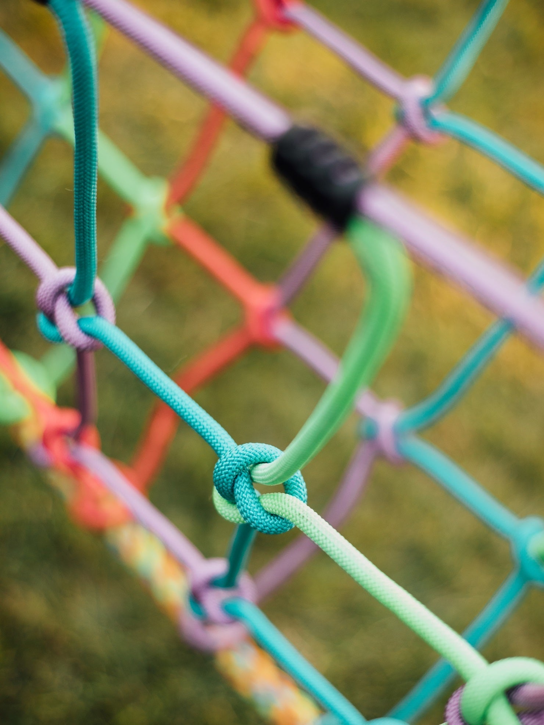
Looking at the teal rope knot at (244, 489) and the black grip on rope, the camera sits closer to the black grip on rope.
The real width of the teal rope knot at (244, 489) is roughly 2.9cm.
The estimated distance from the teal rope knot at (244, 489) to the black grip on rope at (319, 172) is 13.9cm.
